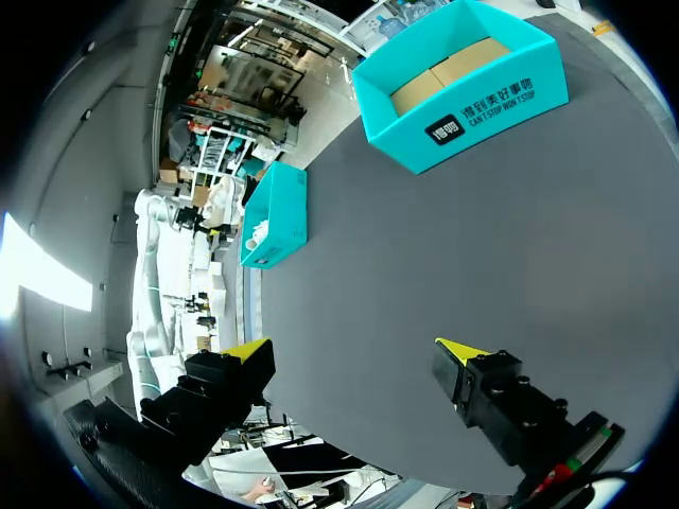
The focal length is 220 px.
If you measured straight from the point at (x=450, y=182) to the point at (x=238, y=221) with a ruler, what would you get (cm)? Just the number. 301.4
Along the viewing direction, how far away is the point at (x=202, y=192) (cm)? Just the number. 237.1
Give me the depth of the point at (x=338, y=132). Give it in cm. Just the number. 218.8
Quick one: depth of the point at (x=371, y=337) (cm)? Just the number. 46.0
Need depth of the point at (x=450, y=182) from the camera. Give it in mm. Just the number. 360
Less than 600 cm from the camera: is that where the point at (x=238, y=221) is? Yes.
